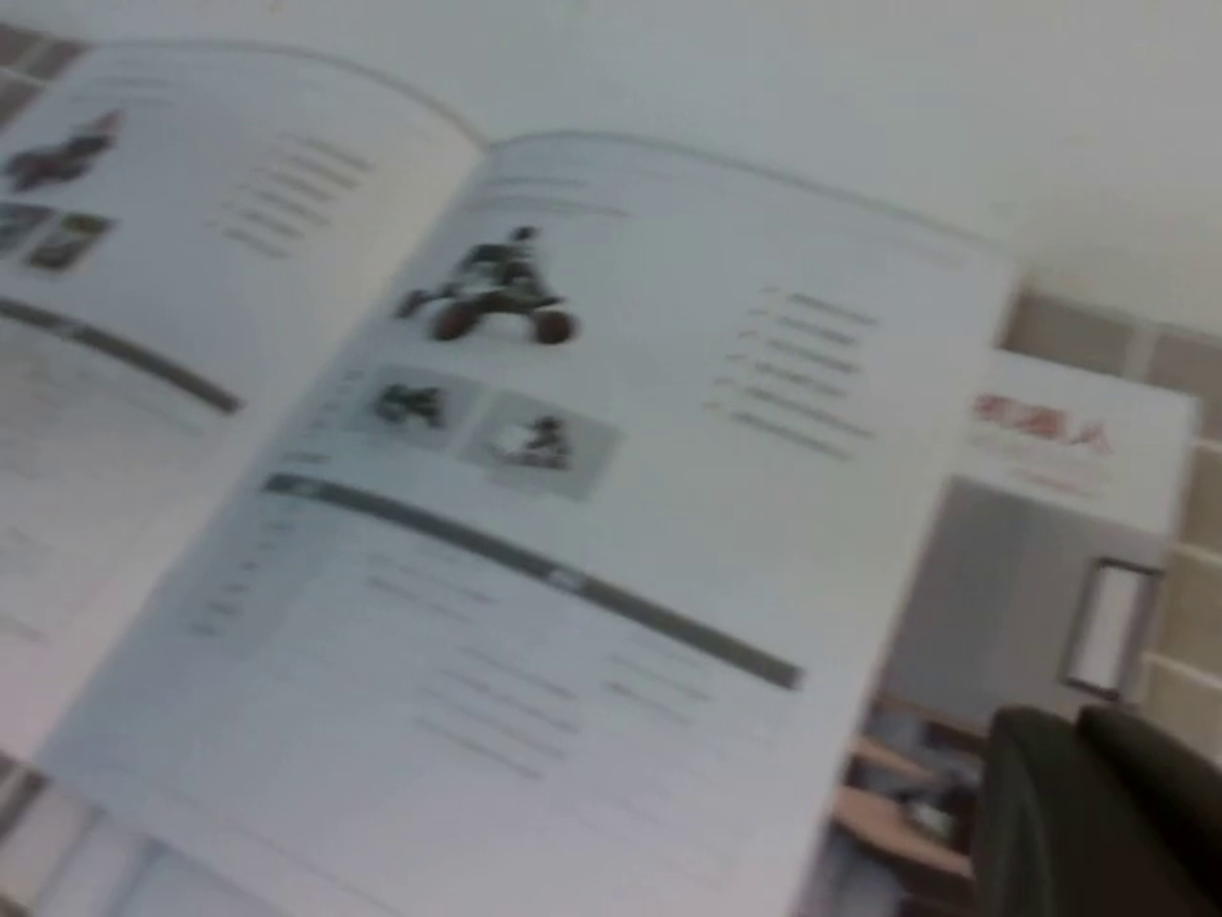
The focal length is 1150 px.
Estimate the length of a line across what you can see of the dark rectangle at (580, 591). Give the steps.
Real size ≈ 17.7 cm
Opposite edges: (278, 475), (800, 675)
Size in pixels = sqrt((800 - 278)^2 + (675 - 475)^2) = 559 px
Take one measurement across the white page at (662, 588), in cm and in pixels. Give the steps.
Real size ≈ 20.1 cm
Opposite edges: (281, 450), (873, 665)
Size in pixels = sqrt((873 - 281)^2 + (665 - 450)^2) = 630 px
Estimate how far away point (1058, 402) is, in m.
0.373
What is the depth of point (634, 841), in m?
0.291
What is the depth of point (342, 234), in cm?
44.8
